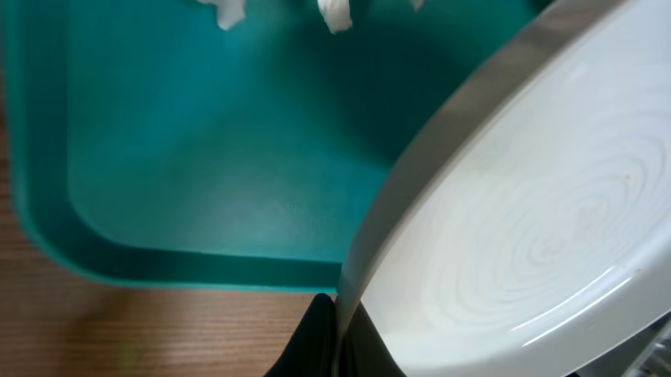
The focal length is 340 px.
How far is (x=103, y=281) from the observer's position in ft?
0.56

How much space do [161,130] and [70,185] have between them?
0.05 metres

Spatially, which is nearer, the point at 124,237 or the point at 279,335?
the point at 124,237

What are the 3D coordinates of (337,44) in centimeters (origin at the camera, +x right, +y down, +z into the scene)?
(0.0, -7.2, 16.8)

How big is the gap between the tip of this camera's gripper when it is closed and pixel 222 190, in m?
0.12

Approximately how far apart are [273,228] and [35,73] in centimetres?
12.9

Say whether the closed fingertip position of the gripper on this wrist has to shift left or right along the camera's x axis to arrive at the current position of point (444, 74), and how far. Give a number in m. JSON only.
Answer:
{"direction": "right", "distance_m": 0.061}

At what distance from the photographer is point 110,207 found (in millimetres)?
173

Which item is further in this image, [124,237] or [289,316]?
[289,316]

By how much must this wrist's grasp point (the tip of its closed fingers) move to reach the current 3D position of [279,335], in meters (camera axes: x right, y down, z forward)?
(-0.042, 0.075, 0.158)

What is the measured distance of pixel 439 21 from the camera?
17.7 cm

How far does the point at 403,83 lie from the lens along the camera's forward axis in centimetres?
18.7

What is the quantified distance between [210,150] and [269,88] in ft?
0.14

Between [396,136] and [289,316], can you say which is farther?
[289,316]

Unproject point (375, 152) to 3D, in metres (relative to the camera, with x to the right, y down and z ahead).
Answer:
(0.023, -0.022, 0.202)

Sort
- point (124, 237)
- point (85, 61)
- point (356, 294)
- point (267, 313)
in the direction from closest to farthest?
point (356, 294)
point (85, 61)
point (124, 237)
point (267, 313)

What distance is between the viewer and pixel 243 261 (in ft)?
0.68

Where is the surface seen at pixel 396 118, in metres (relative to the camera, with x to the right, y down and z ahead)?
(0.034, -0.040, 0.195)

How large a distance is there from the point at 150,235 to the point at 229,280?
0.05 metres

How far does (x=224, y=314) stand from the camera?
0.23 meters

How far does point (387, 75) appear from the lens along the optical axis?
18.3cm

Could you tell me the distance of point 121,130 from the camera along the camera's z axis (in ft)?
0.52

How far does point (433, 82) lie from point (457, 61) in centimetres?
1.7

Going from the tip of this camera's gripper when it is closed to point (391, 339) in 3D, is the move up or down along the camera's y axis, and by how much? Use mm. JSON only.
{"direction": "down", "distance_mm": 19}

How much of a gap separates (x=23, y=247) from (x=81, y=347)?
7.7 centimetres

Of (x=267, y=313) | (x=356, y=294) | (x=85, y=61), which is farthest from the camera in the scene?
(x=267, y=313)

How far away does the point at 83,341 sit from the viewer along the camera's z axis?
207 millimetres
